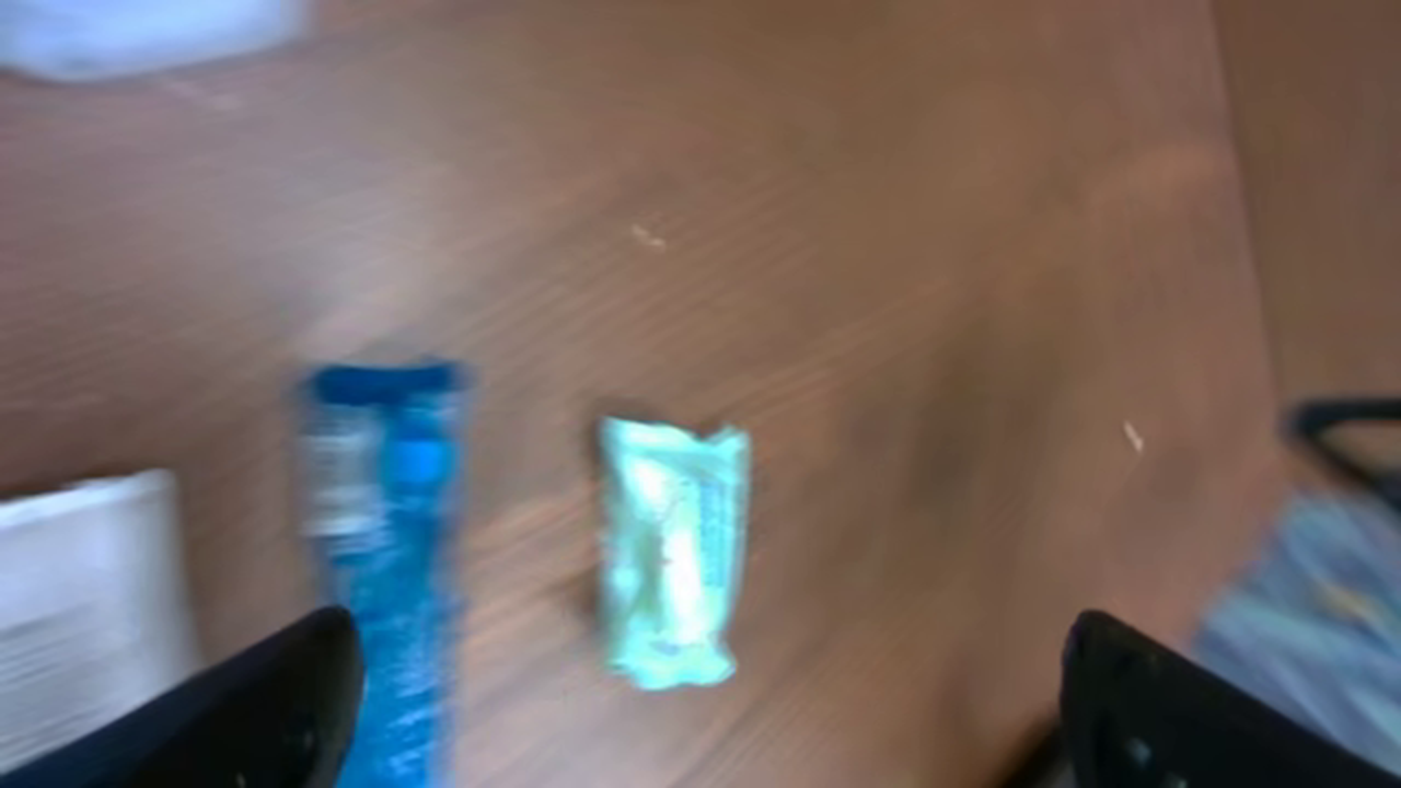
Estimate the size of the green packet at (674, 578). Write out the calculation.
Physical size: about 13.5 cm
Edges: (674, 427), (674, 686)
Apparent size = 686 - 427 = 259 px
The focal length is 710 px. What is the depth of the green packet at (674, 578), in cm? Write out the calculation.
Distance = focal length * physical size / apparent size = 710 * 13.5 / 259 = 37.0 cm
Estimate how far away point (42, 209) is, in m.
0.25
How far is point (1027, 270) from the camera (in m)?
0.52
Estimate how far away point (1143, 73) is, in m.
0.58
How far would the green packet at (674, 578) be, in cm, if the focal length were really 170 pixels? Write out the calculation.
Distance = focal length * physical size / apparent size = 170 * 13.5 / 259 = 8.9 cm
